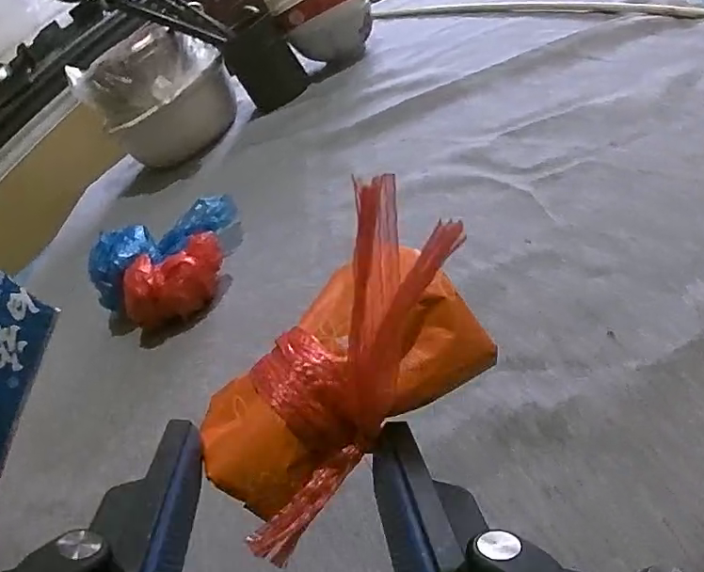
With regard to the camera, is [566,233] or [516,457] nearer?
[516,457]

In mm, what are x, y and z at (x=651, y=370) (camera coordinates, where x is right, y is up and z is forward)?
(134, -37, 231)

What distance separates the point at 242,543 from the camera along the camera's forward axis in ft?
0.853

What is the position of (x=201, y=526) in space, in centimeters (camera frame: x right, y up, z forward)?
(-7.6, -12.6, 27.7)

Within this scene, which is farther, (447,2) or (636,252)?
(447,2)

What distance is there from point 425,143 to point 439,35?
0.234 meters

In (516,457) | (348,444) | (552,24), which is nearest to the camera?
(348,444)

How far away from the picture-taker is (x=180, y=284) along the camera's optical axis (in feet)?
1.312

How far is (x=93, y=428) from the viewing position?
0.374 metres

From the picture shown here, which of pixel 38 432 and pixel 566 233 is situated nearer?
pixel 566 233

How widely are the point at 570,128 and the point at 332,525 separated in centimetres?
30.3

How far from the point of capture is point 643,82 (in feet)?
1.247

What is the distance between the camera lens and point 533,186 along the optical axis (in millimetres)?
356

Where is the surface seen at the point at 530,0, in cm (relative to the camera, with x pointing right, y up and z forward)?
(20.8, 31.7, 57.4)

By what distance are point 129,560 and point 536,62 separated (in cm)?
49.6

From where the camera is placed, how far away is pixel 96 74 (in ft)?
1.955

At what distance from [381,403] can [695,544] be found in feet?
0.500

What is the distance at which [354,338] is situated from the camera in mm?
121

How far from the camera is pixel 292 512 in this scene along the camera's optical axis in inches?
4.54

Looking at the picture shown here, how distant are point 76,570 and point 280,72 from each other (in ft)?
2.094

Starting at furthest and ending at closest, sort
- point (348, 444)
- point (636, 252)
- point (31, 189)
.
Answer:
1. point (31, 189)
2. point (636, 252)
3. point (348, 444)

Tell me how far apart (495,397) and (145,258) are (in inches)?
10.75

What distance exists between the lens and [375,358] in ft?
0.382
